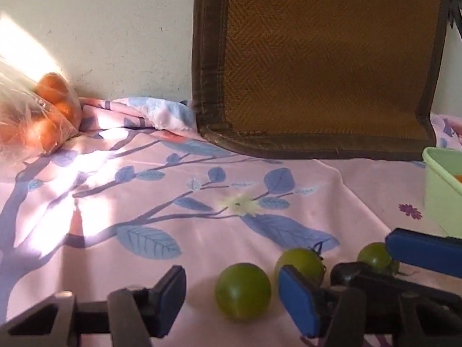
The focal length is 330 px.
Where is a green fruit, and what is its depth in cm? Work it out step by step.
Pixel: (243, 288)
Endpoints: (215, 291), (271, 291)
Span in pixels = 271 - 215 = 56 px
True span ≈ 2.7 cm
Depth = focal length * true span / span in pixels = 330 * 2.7 / 56 = 15.9 cm
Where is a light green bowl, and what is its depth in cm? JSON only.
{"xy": [454, 206], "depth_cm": 24.4}
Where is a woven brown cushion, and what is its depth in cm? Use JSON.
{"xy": [321, 7], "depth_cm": 33.7}
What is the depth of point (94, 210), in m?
0.210
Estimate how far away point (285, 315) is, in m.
0.168
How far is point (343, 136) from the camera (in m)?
0.390
